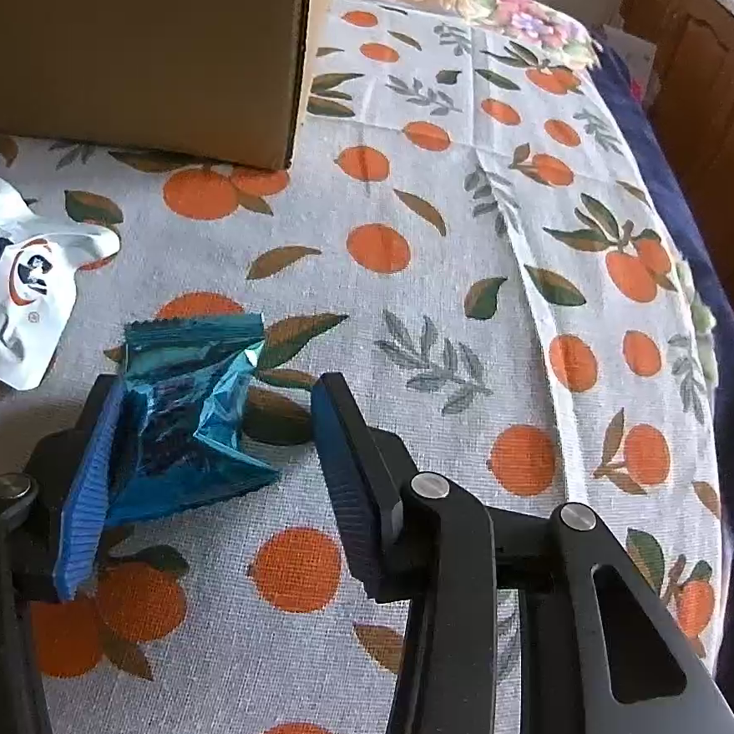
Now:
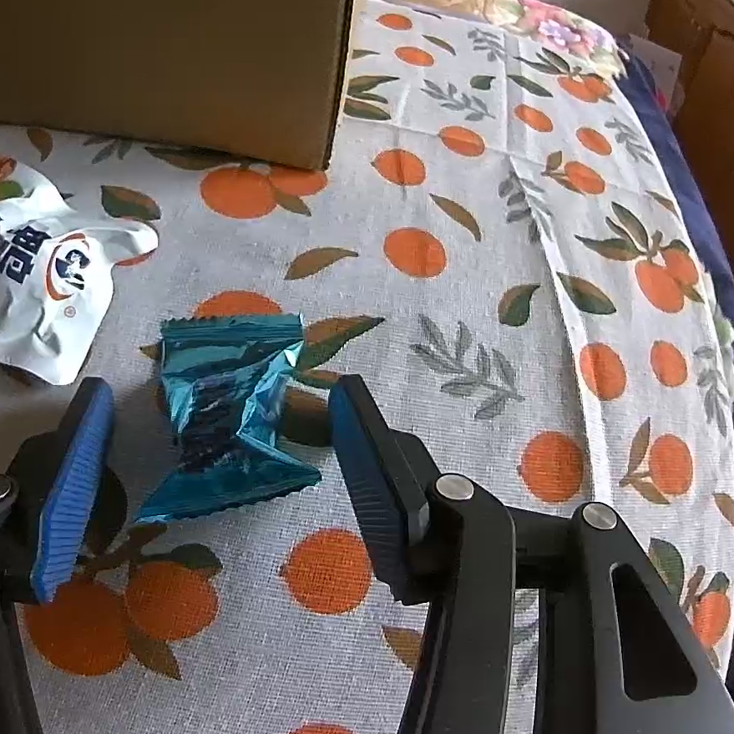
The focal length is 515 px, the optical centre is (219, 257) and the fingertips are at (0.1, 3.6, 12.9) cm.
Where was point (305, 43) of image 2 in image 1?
[264, 46]
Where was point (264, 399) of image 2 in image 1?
[223, 399]
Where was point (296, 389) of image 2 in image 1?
[259, 389]
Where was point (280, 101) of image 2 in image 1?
[241, 102]
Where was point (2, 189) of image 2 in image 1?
out of view
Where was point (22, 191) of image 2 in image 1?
out of view
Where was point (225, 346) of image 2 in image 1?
[188, 348]
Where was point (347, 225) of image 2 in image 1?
[310, 224]
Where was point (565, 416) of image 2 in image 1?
[536, 409]
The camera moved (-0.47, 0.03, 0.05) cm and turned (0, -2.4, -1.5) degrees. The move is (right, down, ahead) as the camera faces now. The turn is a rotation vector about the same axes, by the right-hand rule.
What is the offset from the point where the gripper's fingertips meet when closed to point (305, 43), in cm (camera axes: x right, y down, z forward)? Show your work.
Match in image 1: (264, 46)
Lens distortion: too large to triangulate
Depth ≈ 14.0 cm
Right of the camera ≈ 2.5 cm
Down from the camera ≈ -6.2 cm
Offset = (right, down, depth) - fingertips = (2.5, -6.2, 14.0) - (0.1, 3.6, 12.9) = (2.4, -9.8, 1.1) cm
Between the fingers? no
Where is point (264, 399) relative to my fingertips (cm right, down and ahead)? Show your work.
Match in image 1: (223, 399)
Lens distortion: small
Without the rotation = (223, 399) rotated by (0, 2.4, 1.5) degrees = (241, 399)
Shift in x = 241 - 264 = -23 px
Pixels from centre = 241 - 219 = 22 px
Depth = (focal length × move right - pixels from centre × move ahead) / shift = (515 × (-0.47) - 22 × 0.05) / (-23) = (-242.05 - 1.1) / (-23) = -243.15 / (-23) = 10.6 cm
Right of the camera = (x - centre x) × depth / focal length = (264 - 219) × 10.6 / 515 = 0.9 cm
Down from the camera = (y - centre y) × depth / focal length = (399 - 257) × 10.6 / 515 = 2.9 cm
Offset = (right, down, depth) - fingertips = (0.9, 2.9, 10.6) - (0.1, 3.6, 12.9) = (0.8, -0.7, -2.3) cm
Between the fingers? maybe
